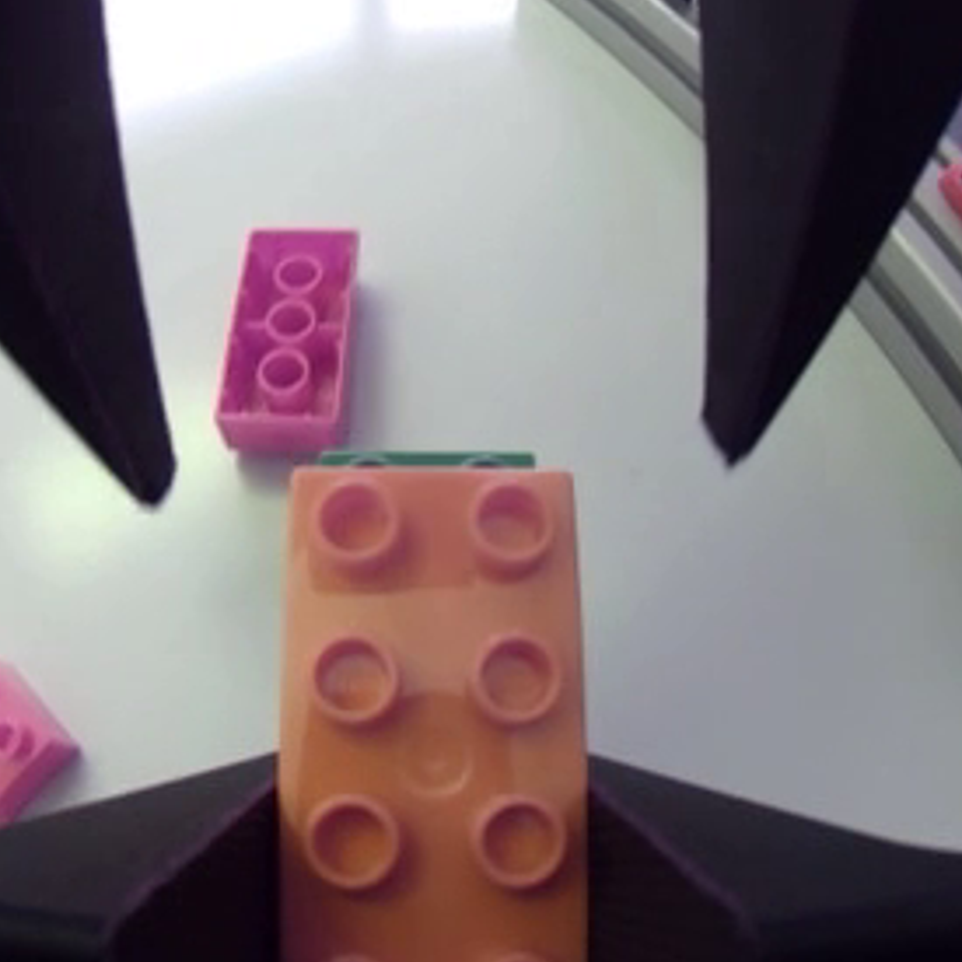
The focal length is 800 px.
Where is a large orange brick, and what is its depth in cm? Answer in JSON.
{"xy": [435, 662], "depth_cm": 7.8}
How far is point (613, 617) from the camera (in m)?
0.201
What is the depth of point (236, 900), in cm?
6.4
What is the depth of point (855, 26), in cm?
5.4
